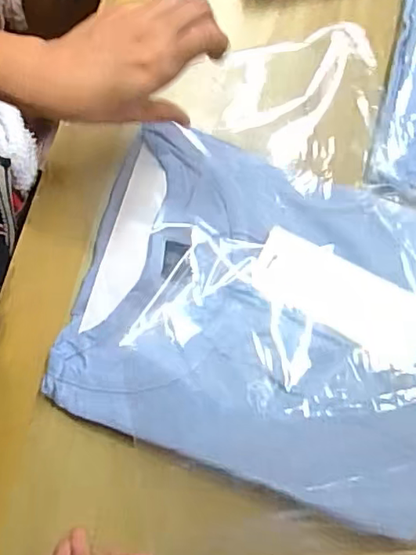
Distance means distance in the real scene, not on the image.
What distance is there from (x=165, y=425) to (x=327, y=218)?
0.614 feet

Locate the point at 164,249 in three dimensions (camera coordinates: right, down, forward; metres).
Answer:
(-0.033, -0.023, 0.401)

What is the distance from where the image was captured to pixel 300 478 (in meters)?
0.39

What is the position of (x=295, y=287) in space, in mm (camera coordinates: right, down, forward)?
(58, 1, 418)

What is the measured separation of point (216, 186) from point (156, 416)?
163mm

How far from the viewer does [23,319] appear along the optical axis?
1.308 feet

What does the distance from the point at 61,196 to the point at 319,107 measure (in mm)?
204

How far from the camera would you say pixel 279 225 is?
0.42 meters

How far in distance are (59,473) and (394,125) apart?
356mm

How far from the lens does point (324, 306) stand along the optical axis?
0.42 m

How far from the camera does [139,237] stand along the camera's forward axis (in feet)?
1.32

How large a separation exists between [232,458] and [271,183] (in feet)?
0.61

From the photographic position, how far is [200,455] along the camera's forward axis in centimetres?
39.8

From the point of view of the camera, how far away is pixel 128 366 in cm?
39.4

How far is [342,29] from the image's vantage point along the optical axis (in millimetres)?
379

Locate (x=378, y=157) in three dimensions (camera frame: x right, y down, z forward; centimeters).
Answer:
(13.3, -10.0, 45.4)

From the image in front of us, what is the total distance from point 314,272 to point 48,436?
0.712ft

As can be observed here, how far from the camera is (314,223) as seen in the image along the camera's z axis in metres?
0.43
